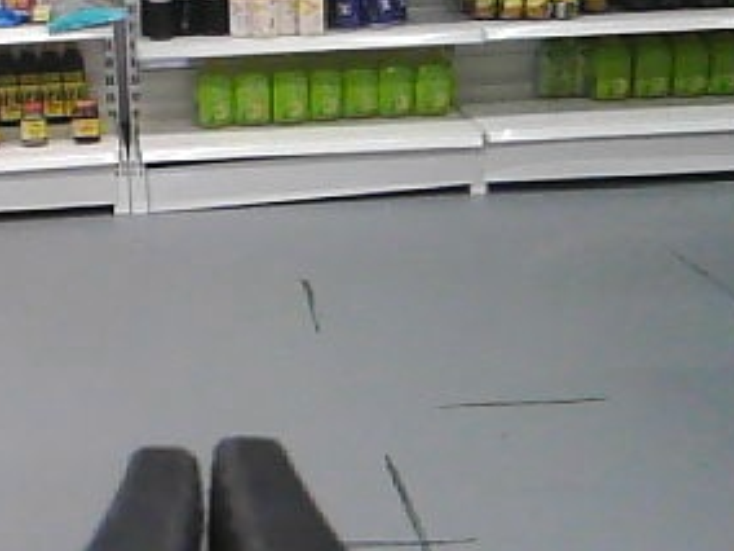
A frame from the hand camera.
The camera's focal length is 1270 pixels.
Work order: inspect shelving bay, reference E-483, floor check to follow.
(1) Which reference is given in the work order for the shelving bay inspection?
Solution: E-483
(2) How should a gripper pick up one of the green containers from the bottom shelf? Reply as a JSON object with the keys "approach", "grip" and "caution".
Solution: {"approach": "from the front, through the open side of the shelf", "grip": "gentle, even pressure on both sides of the body", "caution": "avoid knocking over the neighbouring containers in the row"}
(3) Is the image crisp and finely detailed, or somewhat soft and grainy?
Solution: It is somewhat soft and grainy, with small details such as label text hard to make out.
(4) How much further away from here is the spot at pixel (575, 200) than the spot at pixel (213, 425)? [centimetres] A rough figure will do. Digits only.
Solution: 115
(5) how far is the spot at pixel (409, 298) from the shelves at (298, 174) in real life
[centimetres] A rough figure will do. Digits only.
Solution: 70
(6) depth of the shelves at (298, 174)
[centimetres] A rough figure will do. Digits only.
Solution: 325
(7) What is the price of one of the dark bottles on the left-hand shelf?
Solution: The photo doesn't show a readable price, so I can't tell.
